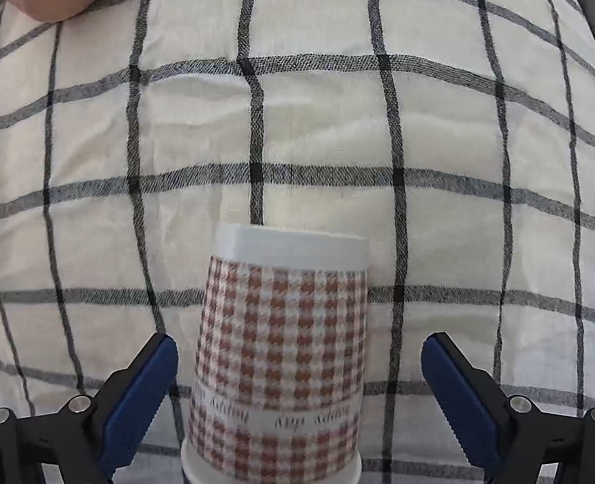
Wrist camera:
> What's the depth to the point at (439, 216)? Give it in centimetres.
13.2 centimeters
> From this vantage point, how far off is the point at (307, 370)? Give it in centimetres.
8.2 centimeters
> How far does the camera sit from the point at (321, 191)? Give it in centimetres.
12.9 centimeters
